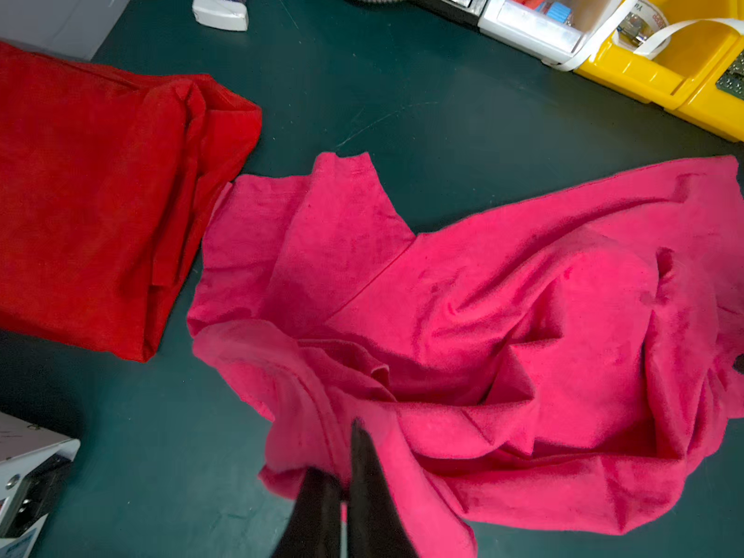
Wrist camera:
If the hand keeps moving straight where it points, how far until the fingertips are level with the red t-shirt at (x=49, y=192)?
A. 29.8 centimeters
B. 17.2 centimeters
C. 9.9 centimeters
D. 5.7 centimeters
B
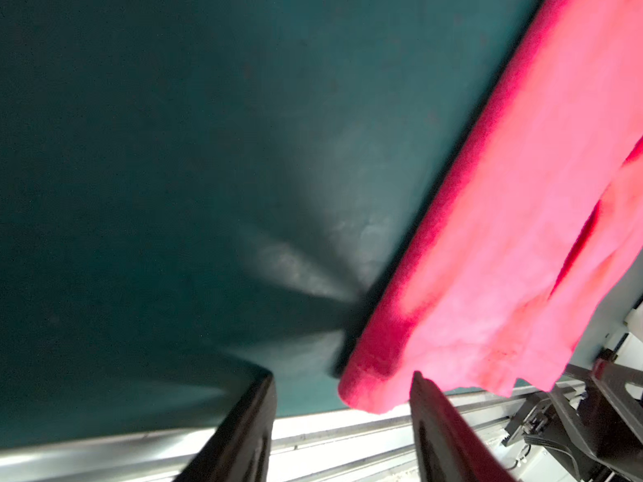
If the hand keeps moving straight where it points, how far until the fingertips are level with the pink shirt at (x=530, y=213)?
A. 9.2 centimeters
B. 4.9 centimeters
B
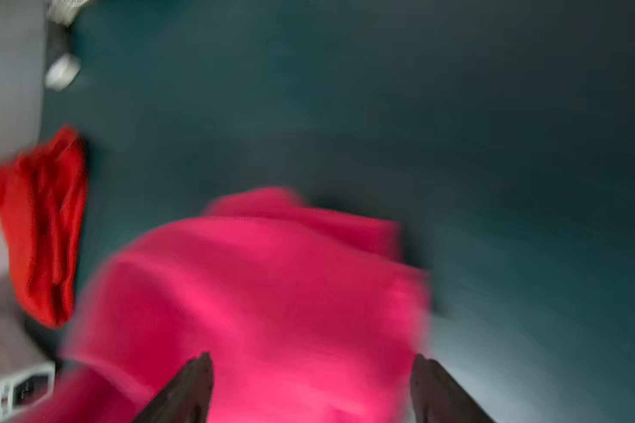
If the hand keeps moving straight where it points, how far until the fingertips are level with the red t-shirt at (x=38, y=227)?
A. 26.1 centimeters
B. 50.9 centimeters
A
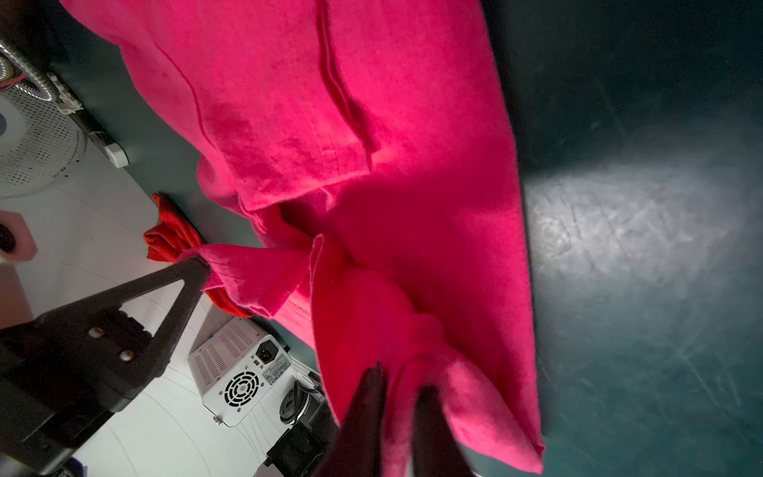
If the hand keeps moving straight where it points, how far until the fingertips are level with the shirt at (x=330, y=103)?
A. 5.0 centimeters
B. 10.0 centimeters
A
